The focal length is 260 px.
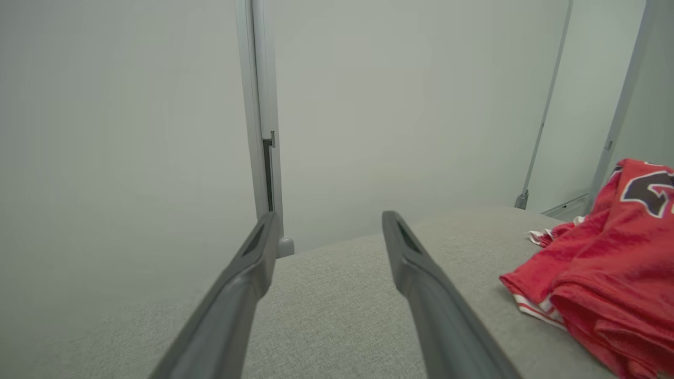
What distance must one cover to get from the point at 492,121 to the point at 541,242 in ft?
2.09

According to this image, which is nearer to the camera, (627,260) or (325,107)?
(627,260)

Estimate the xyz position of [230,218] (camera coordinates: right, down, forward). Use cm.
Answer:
(-25.0, 4.0, 59.6)

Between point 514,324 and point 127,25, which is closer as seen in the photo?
point 514,324

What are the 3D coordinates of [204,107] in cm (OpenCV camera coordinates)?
(-26.4, -18.4, 50.0)

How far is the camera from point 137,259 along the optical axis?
52.9 centimetres

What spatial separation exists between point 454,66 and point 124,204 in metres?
0.87

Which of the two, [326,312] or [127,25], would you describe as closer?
[326,312]

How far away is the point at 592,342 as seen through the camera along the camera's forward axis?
204 millimetres

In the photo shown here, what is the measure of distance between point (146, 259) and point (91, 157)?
22.6 cm

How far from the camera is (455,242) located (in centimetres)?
38.9

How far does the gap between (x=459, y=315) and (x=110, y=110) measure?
1.956ft

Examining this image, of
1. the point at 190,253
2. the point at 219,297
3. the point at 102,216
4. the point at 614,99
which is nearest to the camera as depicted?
the point at 219,297

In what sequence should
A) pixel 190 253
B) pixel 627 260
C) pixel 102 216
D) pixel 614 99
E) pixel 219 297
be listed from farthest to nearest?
pixel 614 99, pixel 190 253, pixel 102 216, pixel 627 260, pixel 219 297

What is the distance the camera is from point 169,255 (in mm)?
558

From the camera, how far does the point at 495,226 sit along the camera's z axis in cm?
45.6

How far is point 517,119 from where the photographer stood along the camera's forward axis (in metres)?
0.93

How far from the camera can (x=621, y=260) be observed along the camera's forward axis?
214 mm

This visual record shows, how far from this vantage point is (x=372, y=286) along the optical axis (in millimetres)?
289

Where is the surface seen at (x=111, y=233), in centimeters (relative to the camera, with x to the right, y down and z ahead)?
(-44.8, 6.4, 49.3)

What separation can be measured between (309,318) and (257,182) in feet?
1.38

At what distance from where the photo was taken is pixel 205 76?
48.3 centimetres

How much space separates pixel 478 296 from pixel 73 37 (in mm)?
684
